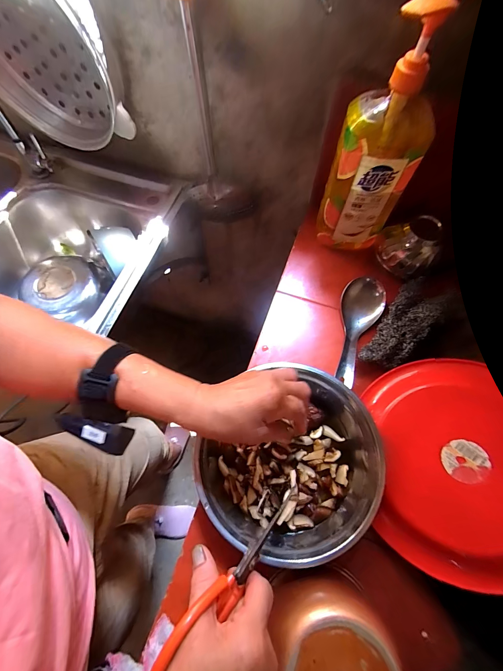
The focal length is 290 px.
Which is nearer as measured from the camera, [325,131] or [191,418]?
[191,418]

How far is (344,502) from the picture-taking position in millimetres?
353

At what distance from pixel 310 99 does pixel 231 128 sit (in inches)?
5.52

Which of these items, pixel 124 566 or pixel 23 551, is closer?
pixel 23 551

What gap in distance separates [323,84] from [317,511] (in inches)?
22.36

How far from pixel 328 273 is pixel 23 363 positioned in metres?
0.467

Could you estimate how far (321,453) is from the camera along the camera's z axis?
0.379m

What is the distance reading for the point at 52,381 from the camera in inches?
10.85

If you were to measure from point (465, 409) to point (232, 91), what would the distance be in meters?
0.568

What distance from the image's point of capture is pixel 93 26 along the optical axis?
0.416m

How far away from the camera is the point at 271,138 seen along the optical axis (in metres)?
0.505

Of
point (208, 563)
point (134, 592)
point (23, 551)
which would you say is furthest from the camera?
point (134, 592)

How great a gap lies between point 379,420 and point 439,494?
0.103m

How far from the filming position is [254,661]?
188mm

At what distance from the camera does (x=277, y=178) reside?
1.896ft

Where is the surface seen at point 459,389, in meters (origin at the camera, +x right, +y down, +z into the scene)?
(0.267, 0.071, 0.371)

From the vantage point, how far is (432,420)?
36.4 cm

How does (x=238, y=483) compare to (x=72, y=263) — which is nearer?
(x=238, y=483)

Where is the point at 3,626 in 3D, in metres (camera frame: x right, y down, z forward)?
(-0.149, 0.175, 0.164)

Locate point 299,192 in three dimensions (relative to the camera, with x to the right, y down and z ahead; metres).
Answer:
(0.096, -0.285, 0.599)

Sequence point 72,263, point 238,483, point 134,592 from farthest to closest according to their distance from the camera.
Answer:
point 72,263, point 134,592, point 238,483

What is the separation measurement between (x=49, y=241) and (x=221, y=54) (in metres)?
0.559

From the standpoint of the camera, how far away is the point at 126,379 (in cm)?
28.0
